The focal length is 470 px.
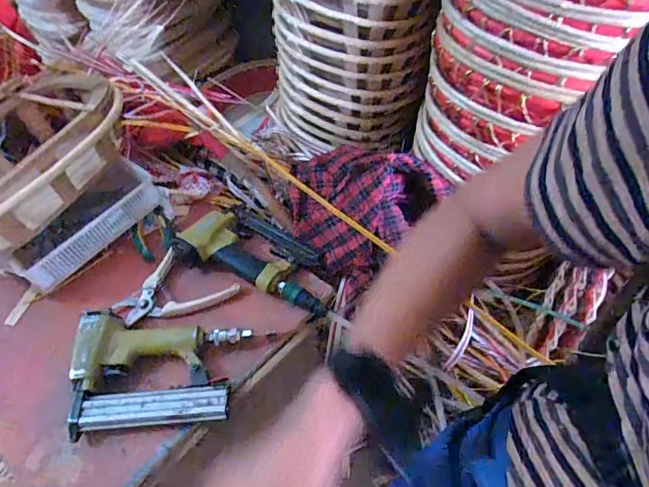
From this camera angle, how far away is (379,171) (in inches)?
26.73

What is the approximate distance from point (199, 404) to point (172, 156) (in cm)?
48.4

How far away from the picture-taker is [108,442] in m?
0.568

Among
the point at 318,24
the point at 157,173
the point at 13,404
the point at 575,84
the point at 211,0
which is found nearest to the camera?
the point at 575,84

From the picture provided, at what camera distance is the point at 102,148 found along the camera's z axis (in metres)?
0.776

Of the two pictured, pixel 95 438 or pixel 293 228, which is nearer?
pixel 95 438

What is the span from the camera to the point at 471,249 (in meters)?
0.349

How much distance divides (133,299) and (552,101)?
0.613m

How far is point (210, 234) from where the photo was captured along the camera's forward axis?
0.724 meters

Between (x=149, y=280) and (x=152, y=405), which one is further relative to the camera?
(x=149, y=280)

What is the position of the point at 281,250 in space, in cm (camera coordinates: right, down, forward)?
(-6.7, 1.1, 72.5)

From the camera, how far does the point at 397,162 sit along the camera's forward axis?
0.674 meters

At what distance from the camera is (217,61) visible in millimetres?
1338

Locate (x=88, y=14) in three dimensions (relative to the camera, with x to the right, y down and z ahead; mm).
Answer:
(-589, -573, 1171)

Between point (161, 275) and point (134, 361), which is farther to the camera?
point (161, 275)

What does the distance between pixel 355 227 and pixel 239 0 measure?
96.3 centimetres

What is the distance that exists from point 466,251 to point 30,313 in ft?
2.167

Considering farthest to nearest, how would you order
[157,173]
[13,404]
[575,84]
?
[157,173], [13,404], [575,84]

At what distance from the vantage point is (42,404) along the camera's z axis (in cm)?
61.1

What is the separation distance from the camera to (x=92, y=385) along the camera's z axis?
1.915ft

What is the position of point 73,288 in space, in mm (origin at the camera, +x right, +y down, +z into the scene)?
(-393, 70, 732)

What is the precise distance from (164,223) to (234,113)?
322 mm

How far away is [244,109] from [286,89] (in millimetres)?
154
